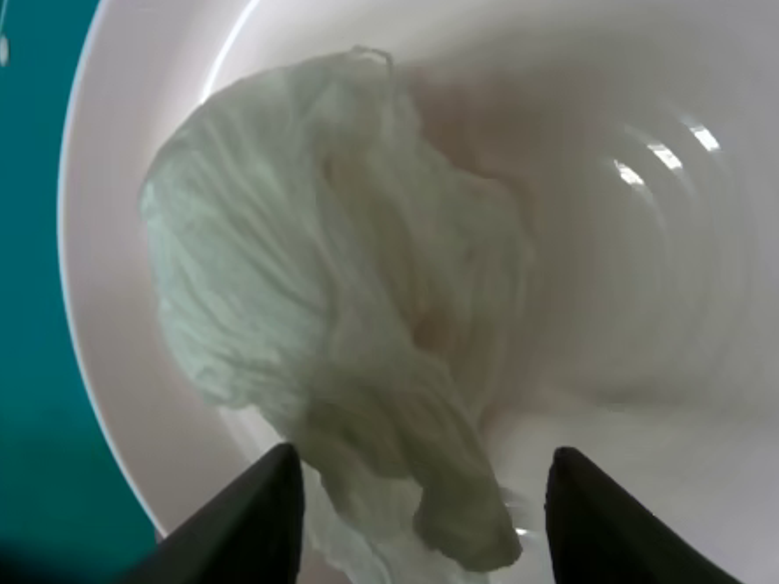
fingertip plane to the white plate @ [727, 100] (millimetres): 32
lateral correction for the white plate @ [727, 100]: right
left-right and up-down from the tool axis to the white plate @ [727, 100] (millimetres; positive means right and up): 54, 56
